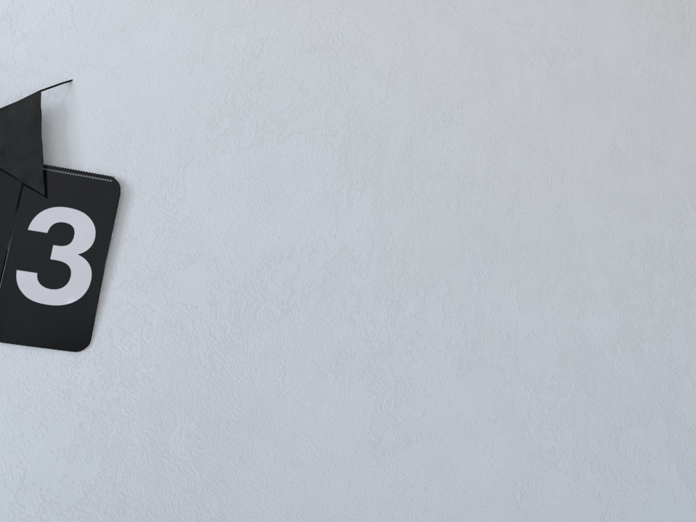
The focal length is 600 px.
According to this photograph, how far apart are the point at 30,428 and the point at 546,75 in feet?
3.88

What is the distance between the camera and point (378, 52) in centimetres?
120

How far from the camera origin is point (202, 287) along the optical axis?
3.46 ft

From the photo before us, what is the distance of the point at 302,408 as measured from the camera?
1060mm

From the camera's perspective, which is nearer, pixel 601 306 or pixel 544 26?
pixel 601 306

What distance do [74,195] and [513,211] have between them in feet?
2.69

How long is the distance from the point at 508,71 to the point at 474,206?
310 mm

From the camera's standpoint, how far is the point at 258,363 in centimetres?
105

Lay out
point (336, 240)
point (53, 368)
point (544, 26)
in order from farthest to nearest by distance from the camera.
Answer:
point (544, 26)
point (336, 240)
point (53, 368)

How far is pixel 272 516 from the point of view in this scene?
1020 millimetres

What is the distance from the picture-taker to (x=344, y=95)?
117 centimetres

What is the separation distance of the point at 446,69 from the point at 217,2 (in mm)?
469

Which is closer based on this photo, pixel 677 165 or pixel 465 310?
pixel 465 310

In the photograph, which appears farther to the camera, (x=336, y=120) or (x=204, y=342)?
(x=336, y=120)

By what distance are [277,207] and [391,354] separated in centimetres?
34

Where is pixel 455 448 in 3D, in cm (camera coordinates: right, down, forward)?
(20, 34, 111)

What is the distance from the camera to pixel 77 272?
3.31 feet

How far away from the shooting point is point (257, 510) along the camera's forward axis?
1.02m

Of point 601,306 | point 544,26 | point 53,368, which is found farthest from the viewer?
point 544,26

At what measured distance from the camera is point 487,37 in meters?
1.26

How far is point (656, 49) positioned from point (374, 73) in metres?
0.67

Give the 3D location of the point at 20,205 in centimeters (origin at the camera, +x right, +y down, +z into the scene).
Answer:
(-55, -10, 100)

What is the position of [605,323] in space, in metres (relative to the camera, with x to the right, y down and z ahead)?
(0.52, 0.12, 1.21)
